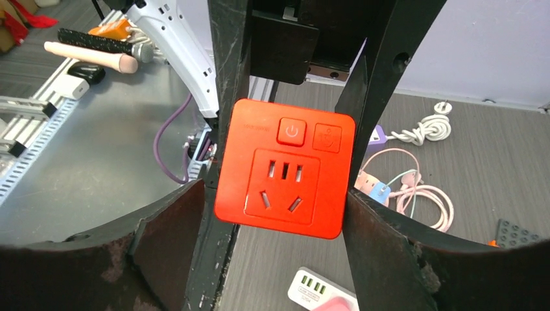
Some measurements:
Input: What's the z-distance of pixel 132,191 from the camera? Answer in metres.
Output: About 0.567 m
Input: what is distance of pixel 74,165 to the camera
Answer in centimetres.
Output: About 60.1 cm
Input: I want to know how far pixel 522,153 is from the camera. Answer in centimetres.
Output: About 60.8 cm
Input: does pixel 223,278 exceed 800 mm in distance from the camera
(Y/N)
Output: N
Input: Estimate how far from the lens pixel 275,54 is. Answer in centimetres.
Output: About 16.9 cm
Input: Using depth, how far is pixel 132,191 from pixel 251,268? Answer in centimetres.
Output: About 28.9 cm
